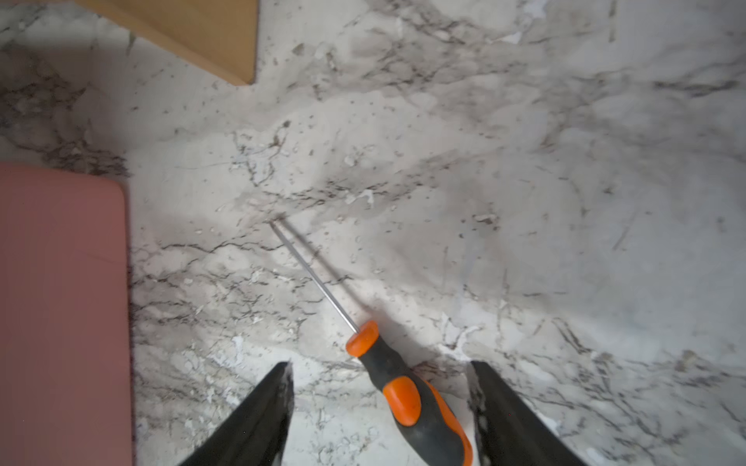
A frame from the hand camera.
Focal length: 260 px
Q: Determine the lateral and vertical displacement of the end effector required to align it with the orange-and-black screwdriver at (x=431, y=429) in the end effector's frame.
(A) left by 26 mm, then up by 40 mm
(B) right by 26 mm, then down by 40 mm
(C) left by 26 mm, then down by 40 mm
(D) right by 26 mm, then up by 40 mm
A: B
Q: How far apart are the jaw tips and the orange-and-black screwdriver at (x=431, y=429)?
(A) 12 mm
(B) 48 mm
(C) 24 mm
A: B
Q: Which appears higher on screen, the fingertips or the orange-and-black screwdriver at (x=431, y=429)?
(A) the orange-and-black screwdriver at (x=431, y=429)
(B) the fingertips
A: B
